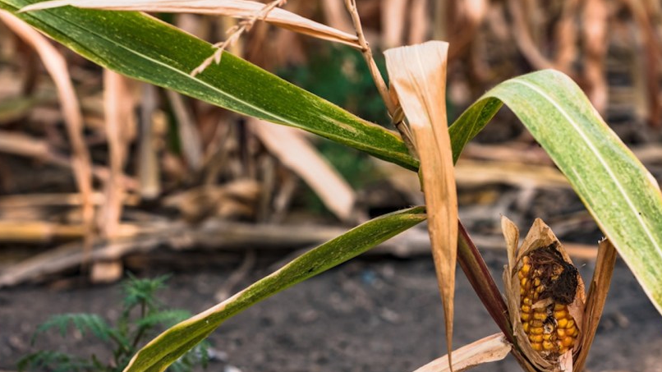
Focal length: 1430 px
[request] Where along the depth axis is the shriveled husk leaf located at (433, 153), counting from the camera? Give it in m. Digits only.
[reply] 0.880
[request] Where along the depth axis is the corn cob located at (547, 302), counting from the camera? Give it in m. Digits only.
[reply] 0.996
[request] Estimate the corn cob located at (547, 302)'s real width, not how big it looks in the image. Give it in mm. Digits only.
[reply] 37
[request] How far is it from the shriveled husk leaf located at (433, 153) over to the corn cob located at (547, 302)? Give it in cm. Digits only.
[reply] 17.1
